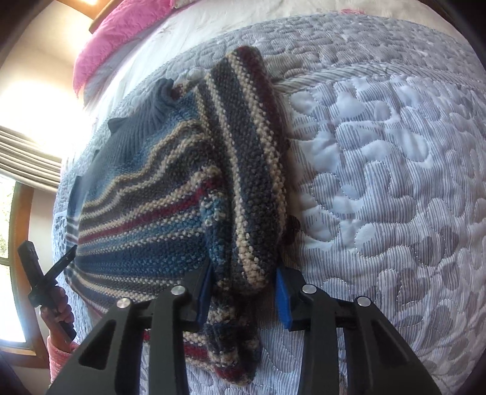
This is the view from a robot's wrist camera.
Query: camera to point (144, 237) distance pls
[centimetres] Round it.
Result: It's about 15 cm away.
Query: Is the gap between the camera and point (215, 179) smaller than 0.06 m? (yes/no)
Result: no
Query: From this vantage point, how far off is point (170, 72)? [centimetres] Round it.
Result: Depth: 20 cm.
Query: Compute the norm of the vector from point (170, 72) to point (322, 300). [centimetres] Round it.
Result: It's about 30 cm.
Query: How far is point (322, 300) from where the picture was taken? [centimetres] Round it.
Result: That's 7 cm.
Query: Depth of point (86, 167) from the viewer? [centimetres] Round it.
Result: Its depth is about 36 cm.
